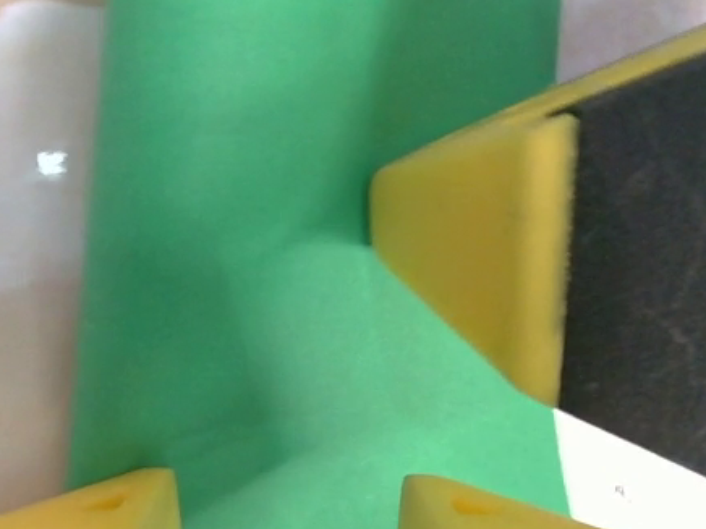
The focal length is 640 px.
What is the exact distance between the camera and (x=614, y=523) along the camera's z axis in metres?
0.17

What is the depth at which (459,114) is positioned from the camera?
11.6 cm

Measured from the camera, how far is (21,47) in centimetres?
7.3

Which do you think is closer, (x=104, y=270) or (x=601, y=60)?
(x=104, y=270)

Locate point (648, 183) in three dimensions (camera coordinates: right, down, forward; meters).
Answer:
(0.028, -0.008, 0.064)

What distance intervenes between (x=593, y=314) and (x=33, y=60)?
0.07 metres

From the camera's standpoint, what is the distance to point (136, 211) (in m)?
0.08

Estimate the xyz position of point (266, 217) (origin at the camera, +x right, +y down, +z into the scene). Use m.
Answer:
(-0.013, -0.007, 0.096)

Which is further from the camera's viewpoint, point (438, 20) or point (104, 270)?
point (438, 20)

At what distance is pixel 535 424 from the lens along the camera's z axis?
0.461 feet

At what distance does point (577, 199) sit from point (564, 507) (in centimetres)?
10.8

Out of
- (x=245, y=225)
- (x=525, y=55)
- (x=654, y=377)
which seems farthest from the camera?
(x=525, y=55)

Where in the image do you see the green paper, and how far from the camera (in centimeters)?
[311, 120], 9.8 centimeters

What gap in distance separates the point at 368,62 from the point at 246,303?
0.04 metres

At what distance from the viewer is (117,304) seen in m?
0.09

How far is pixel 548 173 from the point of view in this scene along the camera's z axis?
6.7 cm

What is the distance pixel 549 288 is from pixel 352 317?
4.3 cm

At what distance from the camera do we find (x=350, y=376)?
0.361 feet
